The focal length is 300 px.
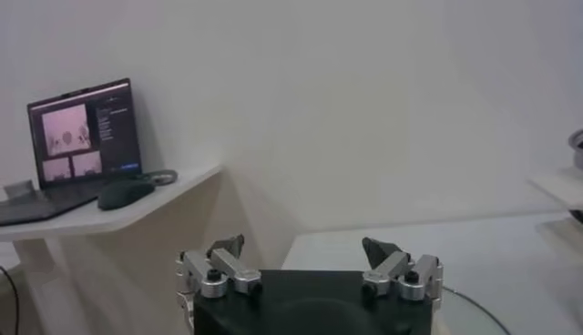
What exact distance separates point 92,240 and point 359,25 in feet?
3.31

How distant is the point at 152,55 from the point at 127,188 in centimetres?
40.6

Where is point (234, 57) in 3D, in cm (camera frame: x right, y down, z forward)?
(-13.8, -26.2, 70.6)

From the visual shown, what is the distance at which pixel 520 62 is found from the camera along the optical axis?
565mm

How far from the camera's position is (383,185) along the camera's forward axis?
0.68 m

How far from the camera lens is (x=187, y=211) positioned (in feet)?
2.76

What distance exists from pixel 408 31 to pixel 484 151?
0.955 ft

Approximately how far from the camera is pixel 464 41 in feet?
1.91

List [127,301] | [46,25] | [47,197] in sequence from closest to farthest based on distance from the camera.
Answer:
[47,197]
[46,25]
[127,301]

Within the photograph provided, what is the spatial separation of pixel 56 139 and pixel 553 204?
1221 millimetres

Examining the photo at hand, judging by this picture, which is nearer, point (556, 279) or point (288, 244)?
point (556, 279)

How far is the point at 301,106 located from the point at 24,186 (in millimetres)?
809

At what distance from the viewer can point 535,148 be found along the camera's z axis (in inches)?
23.21

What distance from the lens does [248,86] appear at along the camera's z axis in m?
0.71

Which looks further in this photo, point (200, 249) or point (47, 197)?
point (200, 249)

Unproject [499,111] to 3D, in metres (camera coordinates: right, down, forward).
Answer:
(0.412, -0.114, 0.592)

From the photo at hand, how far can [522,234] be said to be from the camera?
543 mm

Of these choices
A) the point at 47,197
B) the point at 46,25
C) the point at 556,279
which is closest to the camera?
the point at 556,279

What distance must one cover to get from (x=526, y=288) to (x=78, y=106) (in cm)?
104.8

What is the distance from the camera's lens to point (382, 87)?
25.12 inches

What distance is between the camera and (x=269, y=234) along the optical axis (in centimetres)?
79.2

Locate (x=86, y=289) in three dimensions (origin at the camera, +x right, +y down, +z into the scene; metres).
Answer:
(-0.711, 0.418, 1.023)

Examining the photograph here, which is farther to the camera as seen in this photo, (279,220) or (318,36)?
(279,220)
